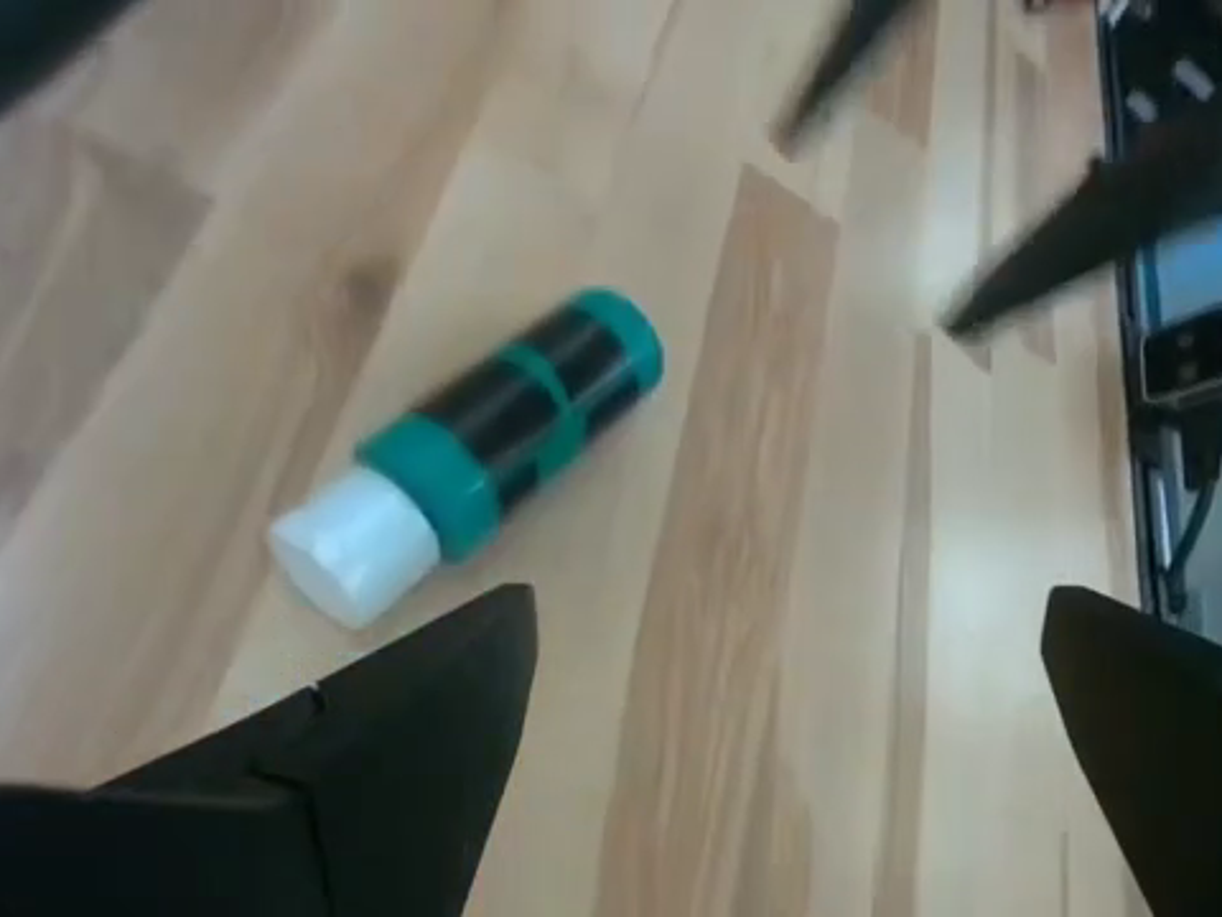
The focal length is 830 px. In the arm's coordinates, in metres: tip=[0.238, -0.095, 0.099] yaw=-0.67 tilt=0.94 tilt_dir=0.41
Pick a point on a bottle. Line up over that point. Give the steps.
Bottle: at (477, 447)
Going straight down, the gripper lands at: (517, 721)
Error right in the image ≈ -0.027 m
Error up in the image ≈ 0.052 m
Image right, in the arm's axes = (cos(yaw), sin(yaw)) = (cos(-0.67), sin(-0.67)) = (0.784, -0.621)
Image up, in the arm's axes = (-sin(yaw), cos(yaw)) = (0.621, 0.784)
Move = error right × image right + error up × image up = -0.027 × (0.784, -0.621) + 0.052 × (0.621, 0.784) = (0.011, 0.058) m
Goal = tip + move = (0.238, -0.095) + (0.011, 0.058) = (0.249, -0.037) m
Length of the move = √(0.011² + 0.058²) = 0.059 m
Lined up already (within 0.02 m)? 0.059 ≥ 0.02, so no
